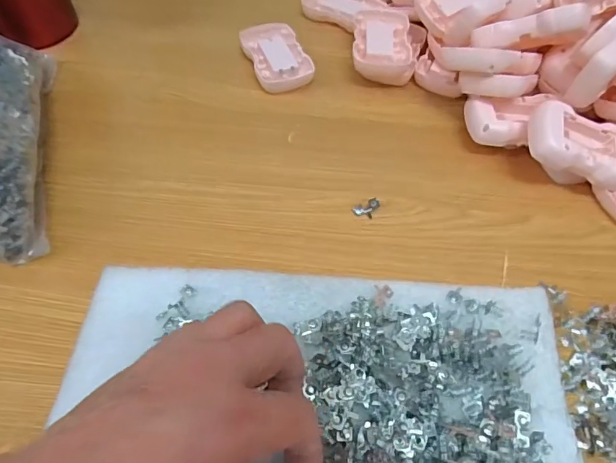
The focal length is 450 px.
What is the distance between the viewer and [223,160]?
0.380 m

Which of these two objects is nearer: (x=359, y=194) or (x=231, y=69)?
(x=359, y=194)

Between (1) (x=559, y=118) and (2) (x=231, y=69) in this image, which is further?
(2) (x=231, y=69)

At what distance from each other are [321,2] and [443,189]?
272 millimetres

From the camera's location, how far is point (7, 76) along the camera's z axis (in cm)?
35.0

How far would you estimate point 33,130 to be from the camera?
1.139ft

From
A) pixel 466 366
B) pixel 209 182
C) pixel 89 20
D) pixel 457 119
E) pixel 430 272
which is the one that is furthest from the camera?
pixel 89 20

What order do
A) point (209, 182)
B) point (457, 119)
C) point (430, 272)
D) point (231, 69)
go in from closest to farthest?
1. point (430, 272)
2. point (209, 182)
3. point (457, 119)
4. point (231, 69)

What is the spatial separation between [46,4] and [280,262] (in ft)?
1.192

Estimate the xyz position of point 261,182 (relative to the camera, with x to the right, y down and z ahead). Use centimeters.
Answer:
(-3.8, -4.1, 37.2)

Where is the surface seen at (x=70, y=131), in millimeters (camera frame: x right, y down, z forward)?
(-206, -87, 389)

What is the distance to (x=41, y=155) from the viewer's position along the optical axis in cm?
36.8

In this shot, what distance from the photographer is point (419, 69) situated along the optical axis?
44.5 cm

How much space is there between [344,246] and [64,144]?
0.829 feet

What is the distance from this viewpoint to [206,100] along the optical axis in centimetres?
42.4

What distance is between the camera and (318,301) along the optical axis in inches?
11.91

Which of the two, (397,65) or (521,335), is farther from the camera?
(397,65)

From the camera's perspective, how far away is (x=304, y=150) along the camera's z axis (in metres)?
0.391

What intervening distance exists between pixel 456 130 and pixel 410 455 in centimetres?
27.8

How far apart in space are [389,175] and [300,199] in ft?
0.260

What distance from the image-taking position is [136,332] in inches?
11.03

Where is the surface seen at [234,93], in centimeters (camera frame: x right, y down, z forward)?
(-7.1, -13.3, 43.0)

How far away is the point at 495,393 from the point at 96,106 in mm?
398
